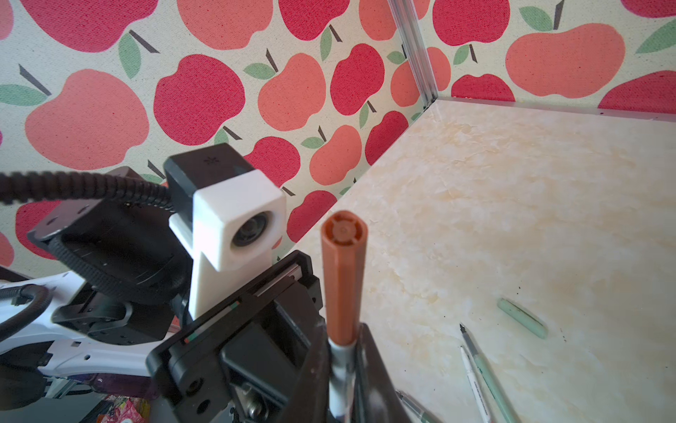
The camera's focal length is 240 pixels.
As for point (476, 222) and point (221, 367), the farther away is point (476, 222).
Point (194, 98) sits 19.4 inches from the camera.
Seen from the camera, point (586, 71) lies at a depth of 17.1 inches.
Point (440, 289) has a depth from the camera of 15.6 inches.
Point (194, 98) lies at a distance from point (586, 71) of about 30.0 inches.
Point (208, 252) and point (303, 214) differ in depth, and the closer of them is point (208, 252).
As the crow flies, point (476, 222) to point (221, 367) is 17.3 inches.
